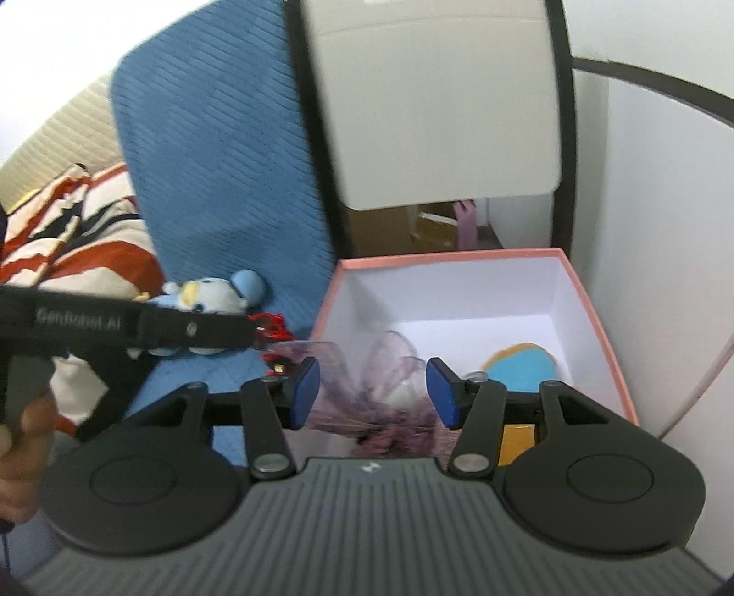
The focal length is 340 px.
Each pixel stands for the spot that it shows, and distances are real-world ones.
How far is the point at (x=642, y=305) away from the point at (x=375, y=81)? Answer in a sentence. Going straight from the point at (x=642, y=305) to the point at (x=375, y=81) covers 453 millimetres.
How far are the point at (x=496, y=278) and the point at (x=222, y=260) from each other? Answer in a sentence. The 3D distance between the point at (x=496, y=278) and the point at (x=222, y=260) comes to 439 millimetres.
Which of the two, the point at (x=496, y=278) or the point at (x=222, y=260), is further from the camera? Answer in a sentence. In terms of distance to the camera, between the point at (x=496, y=278) and the point at (x=222, y=260) the larger belongs to the point at (x=222, y=260).
